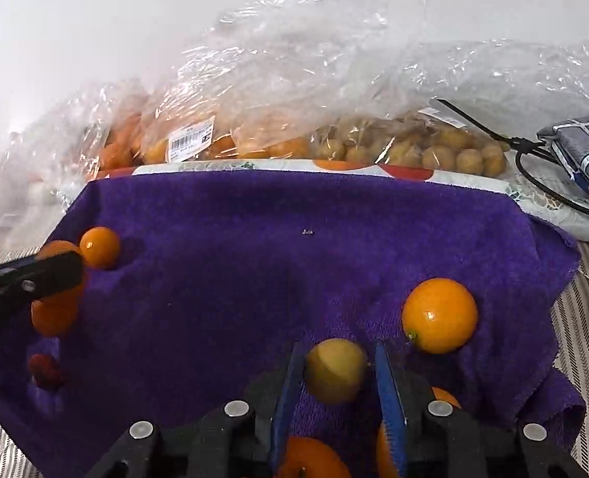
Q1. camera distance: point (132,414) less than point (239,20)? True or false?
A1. True.

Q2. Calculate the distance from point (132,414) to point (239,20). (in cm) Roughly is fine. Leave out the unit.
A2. 33

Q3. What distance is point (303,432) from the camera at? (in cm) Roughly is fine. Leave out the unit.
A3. 11

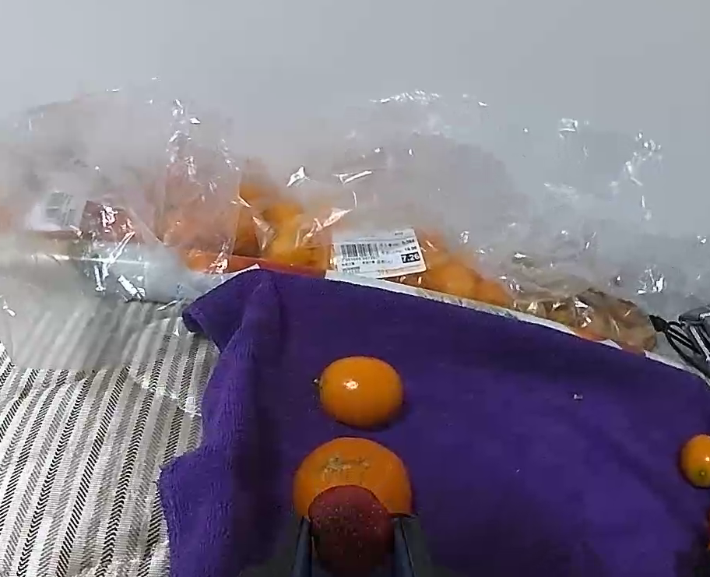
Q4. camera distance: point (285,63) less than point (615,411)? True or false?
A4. False.

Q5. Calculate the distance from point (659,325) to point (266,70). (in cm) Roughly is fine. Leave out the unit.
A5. 41

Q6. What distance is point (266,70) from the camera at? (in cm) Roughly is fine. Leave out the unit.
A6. 33

